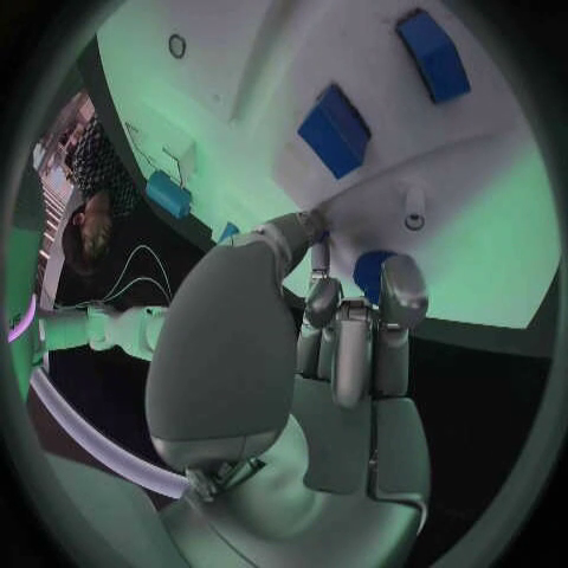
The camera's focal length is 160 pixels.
Point (166,266) — depth? Around 575 millimetres.
Point (255,154) — depth? Around 90 millimetres.
Point (213,116) — depth? Around 74 millimetres.
Point (247,142) — depth? Around 84 millimetres.
Point (265,147) — depth? Around 81 millimetres.
Point (256,213) — depth? Around 149 millimetres.
Depth reading at point (149,340)? Around 267 millimetres.
